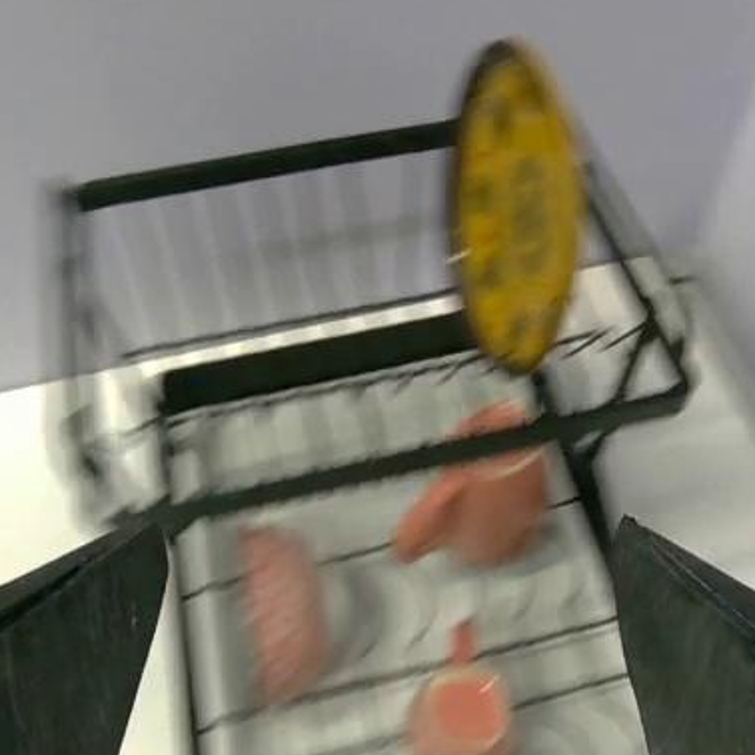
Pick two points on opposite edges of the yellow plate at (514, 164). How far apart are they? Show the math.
True span ≈ 14.3 cm
Opposite edges: (516, 40), (516, 372)
Span in pixels = 372 - 40 = 332 px
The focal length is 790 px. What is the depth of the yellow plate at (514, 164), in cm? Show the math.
Depth = focal length * true span / span in pixels = 790 * 14.3 / 332 = 34.0 cm
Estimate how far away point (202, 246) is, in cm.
57.5
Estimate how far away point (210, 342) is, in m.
0.659
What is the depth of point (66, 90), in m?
0.452
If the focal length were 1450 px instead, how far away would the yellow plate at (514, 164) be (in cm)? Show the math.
Depth = focal length * true span / span in pixels = 1450 * 14.3 / 332 = 62.5 cm
